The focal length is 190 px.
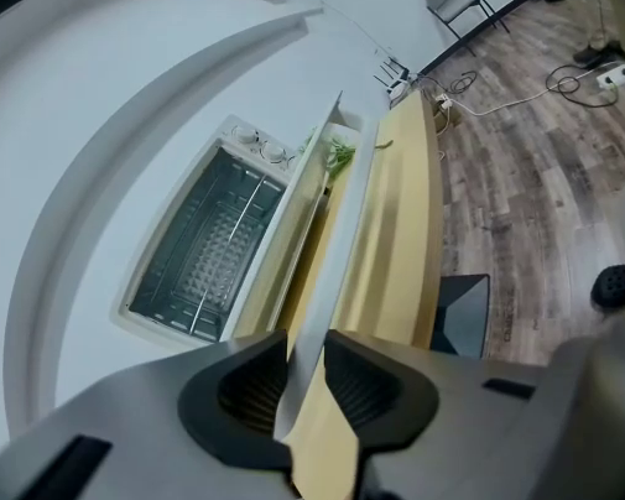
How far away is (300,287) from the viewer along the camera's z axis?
33.4cm

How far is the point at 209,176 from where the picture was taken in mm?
319

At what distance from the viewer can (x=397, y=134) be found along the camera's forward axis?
0.27 meters

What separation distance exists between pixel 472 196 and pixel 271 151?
3.465 feet

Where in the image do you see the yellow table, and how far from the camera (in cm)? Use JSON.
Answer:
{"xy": [404, 220], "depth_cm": 18.9}

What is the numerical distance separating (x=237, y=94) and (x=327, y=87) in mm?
689

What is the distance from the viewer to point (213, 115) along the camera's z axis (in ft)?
2.24

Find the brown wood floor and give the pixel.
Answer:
(529, 159)

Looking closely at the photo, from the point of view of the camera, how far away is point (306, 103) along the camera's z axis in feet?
3.10

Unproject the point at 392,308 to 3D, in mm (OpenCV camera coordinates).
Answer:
(72, 54, 159)

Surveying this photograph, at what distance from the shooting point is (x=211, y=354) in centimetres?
6.3

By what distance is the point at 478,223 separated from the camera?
74.0 cm

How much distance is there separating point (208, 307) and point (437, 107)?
188.5 centimetres

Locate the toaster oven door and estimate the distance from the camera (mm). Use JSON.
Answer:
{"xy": [219, 246], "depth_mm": 509}

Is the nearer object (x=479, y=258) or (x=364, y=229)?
(x=364, y=229)

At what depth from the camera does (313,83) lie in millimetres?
1004

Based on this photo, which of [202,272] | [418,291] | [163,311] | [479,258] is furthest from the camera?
[479,258]

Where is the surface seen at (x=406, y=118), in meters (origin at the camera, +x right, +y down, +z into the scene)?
(0.164, -0.224, 0.259)

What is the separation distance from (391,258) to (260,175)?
0.974 feet

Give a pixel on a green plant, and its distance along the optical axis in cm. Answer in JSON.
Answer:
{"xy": [339, 154], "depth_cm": 38.4}
